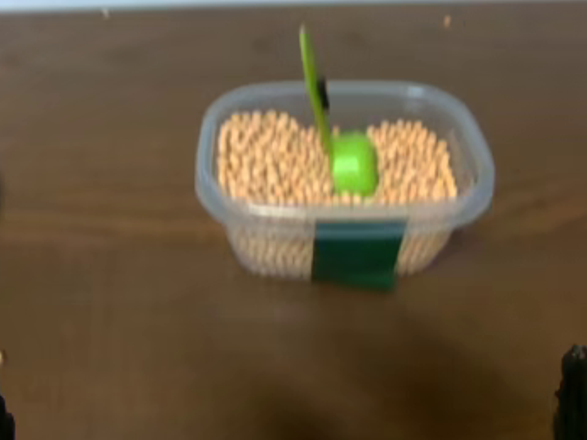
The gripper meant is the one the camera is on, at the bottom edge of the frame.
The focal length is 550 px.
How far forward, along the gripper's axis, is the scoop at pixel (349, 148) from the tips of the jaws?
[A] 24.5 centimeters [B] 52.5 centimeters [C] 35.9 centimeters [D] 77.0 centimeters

A

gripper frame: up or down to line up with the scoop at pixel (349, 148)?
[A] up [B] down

B

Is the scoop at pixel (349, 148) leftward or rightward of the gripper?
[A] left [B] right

B

